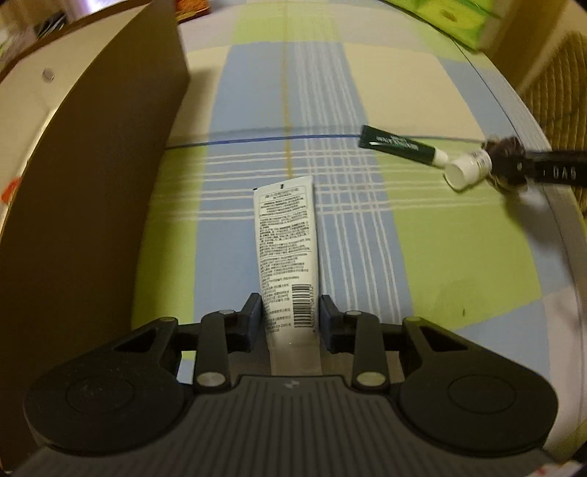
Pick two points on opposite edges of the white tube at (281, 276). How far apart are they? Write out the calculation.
True size ~ 3.3 cm
Endpoints: (259, 278), (318, 275)
Size in the image = sqrt((318 - 259)**2 + (278 - 275)**2) = 59 px
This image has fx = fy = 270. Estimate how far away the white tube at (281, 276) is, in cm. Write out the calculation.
Depth = focal length * true size / size in the image = 270 * 3.3 / 59 = 15.1 cm
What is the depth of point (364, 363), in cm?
6.7
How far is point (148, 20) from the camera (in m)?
0.133
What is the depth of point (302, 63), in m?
0.247
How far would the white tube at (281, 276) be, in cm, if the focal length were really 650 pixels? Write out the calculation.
Depth = focal length * true size / size in the image = 650 * 3.3 / 59 = 36.4 cm
